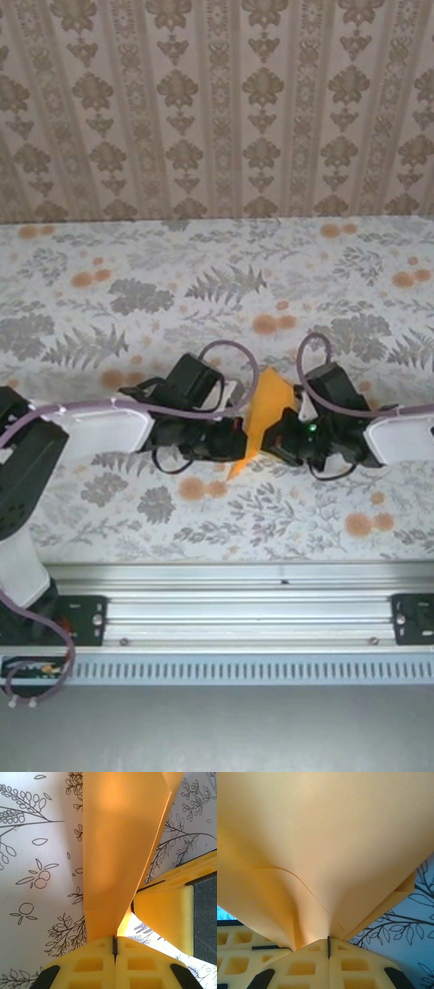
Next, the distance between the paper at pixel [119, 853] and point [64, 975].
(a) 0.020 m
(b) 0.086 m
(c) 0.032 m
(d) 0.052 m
d
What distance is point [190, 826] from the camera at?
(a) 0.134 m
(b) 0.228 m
a
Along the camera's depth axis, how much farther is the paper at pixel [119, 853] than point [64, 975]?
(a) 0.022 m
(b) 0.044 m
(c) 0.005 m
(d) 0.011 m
a
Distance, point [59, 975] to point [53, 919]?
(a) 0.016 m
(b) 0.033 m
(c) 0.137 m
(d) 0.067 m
b
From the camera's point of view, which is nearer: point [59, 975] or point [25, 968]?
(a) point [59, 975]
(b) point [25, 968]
a
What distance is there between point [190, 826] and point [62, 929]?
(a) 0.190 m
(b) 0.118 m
b
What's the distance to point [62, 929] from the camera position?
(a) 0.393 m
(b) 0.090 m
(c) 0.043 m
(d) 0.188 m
b
